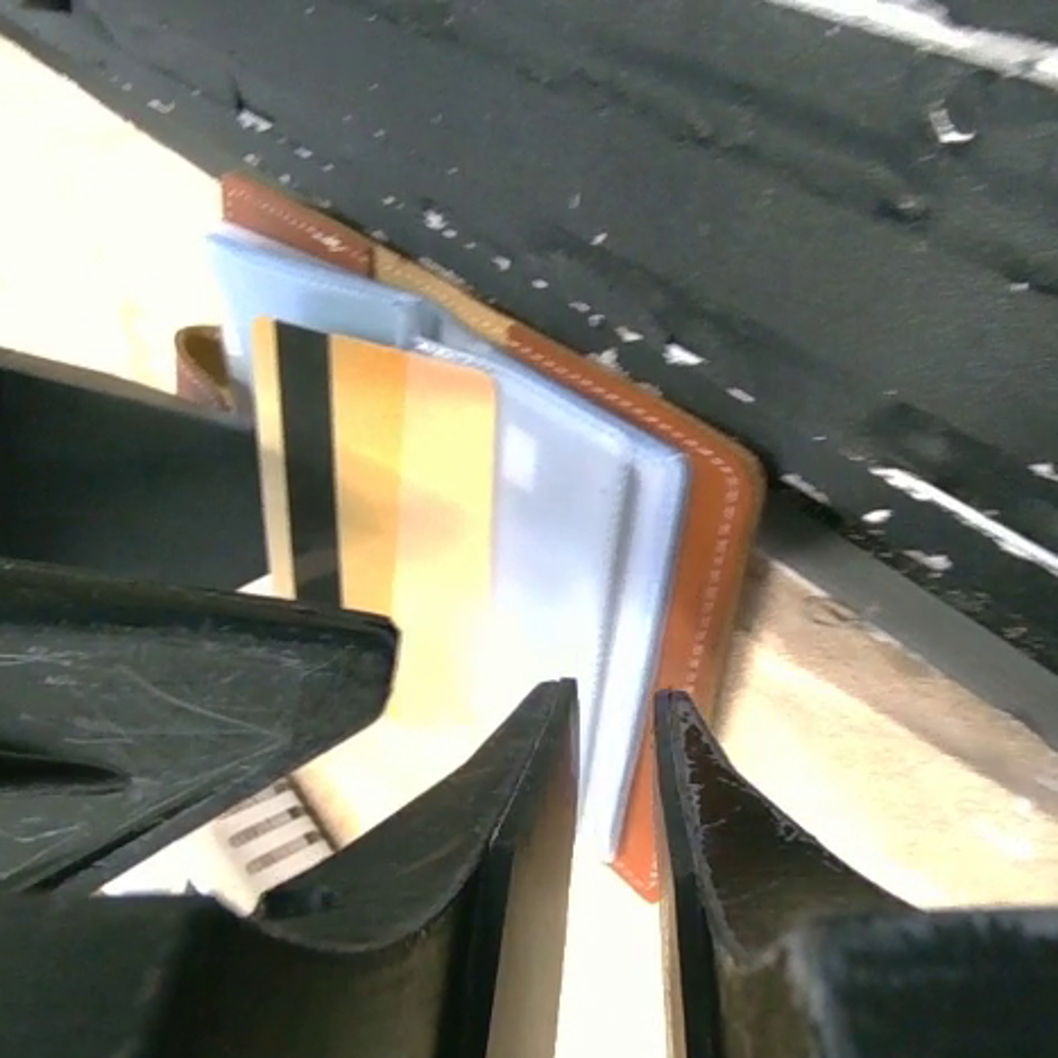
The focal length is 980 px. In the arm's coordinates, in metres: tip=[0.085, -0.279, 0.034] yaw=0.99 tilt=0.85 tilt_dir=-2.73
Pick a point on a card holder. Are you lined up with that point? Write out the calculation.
Card holder: pixel (712, 544)
Spot straight below the gripper: (698, 663)
Gap right in the picture: about 0.002 m
Gap up in the picture: about 0.023 m
Picture right, in the arm's axes = (cos(yaw), sin(yaw)) = (cos(0.99), sin(0.99)) = (0.549, 0.836)
Picture up, in the arm's axes = (-sin(yaw), cos(yaw)) = (-0.836, 0.549)
Move = gap right * picture right + gap up * picture up = 0.002 * (0.549, 0.836) + 0.023 * (-0.836, 0.549) = (-0.018, 0.014) m
Goal = tip + move = (0.085, -0.279) + (-0.018, 0.014) = (0.067, -0.265) m
Distance to move = sqrt((-0.018)^2 + 0.014^2) = 0.023 m
Lined up (within 0.02 m)? 0.023 >= 0.02, so no
